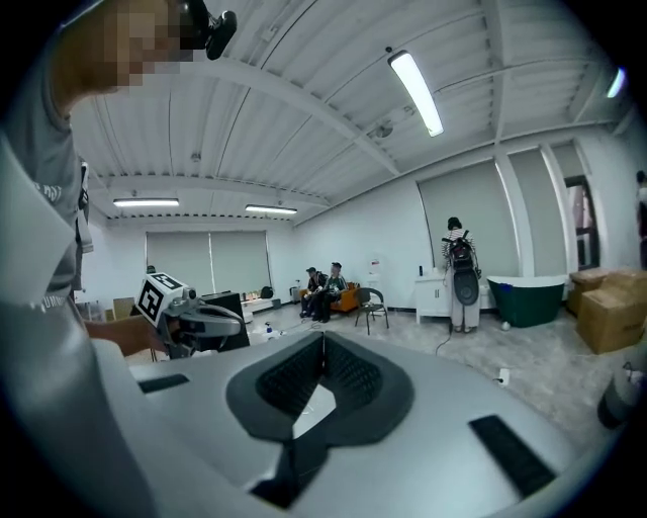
Give me the depth of the point at [280, 268]. 4.94 m
I'm wondering how far the point at [224, 224] is from the point at [280, 268]. 2.19 m
What's the z-distance of the point at [279, 274] from the camera? 4.89 m
Can you tell me which is farther away, the point at [366, 237] or the point at [313, 206]? The point at [313, 206]
